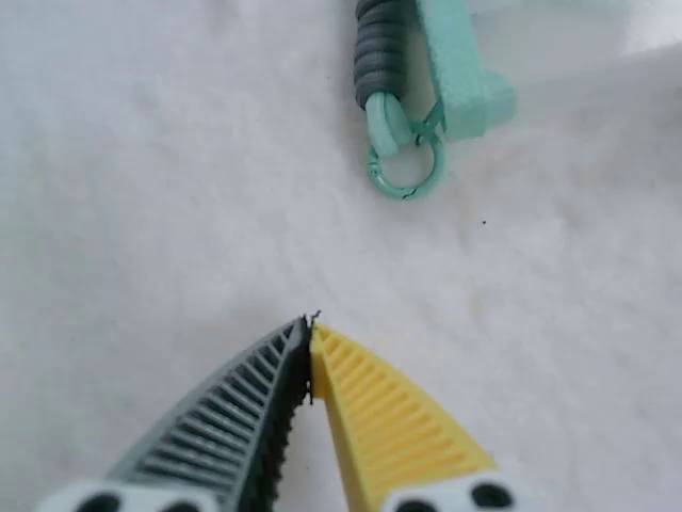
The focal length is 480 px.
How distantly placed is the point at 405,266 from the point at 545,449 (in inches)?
2.57

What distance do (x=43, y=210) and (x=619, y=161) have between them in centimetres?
18.6

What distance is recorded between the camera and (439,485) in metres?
0.079

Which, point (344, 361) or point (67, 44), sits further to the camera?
point (67, 44)

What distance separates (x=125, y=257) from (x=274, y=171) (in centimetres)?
5.6

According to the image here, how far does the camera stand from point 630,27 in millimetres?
153

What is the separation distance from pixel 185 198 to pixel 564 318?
0.123 meters

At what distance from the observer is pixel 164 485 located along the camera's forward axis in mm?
79

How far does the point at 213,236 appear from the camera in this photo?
0.154 metres

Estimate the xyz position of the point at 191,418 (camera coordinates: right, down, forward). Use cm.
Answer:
(-2.9, 3.2, 9.5)

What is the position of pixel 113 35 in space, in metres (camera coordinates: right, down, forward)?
(-0.081, -0.079, 0.172)

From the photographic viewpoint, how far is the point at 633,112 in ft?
0.488

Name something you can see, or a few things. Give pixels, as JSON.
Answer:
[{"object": "small green ring", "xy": [404, 172]}]

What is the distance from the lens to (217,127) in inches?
6.25

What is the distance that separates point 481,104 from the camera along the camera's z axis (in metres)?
0.128

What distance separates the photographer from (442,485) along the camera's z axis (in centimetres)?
7.9
